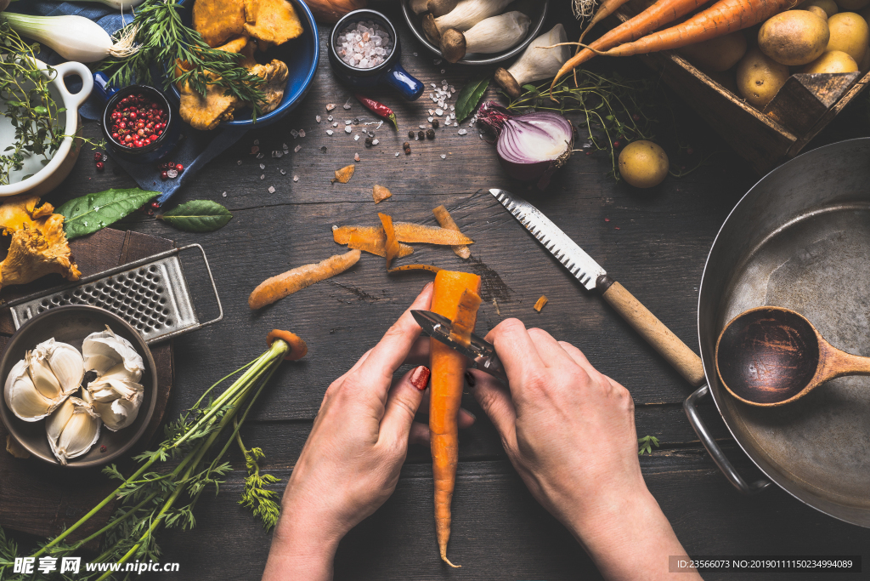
Planning a pinch grasp on the metal grater: how wide is it, in centimeters? Format: JSON
Answer:
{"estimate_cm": 6.1}
Would you mind estimating how wide the blue enamel mug seen at (375, 72) is, in centimeters? Format: JSON
Answer:
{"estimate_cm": 5.5}
Estimate the actual length of the blue enamel mug seen at (375, 72). (in centimeters) Format: JSON
Answer:
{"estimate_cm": 8.7}
how big is the knife with wooden handle lengthwise
(in centimeters) Format: JSON
Answer:
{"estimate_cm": 22.2}
How far off is the metal grater seen at (132, 296) from the knife with wooden handle seen at (605, 286), in centimeters? Format: JSON
Answer:
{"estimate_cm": 36.3}
